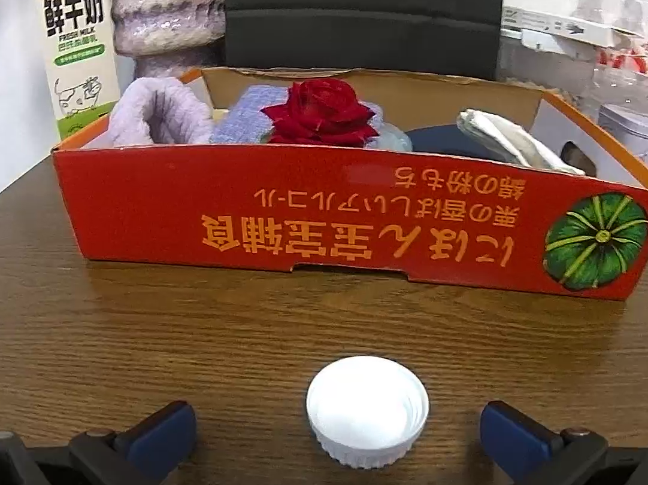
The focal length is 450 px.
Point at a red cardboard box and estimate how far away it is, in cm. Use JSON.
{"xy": [435, 219], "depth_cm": 19.9}
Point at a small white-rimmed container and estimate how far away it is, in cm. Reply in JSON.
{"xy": [369, 405], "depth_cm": 14.5}
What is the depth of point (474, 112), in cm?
20.1
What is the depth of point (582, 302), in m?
0.22
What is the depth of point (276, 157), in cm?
18.6
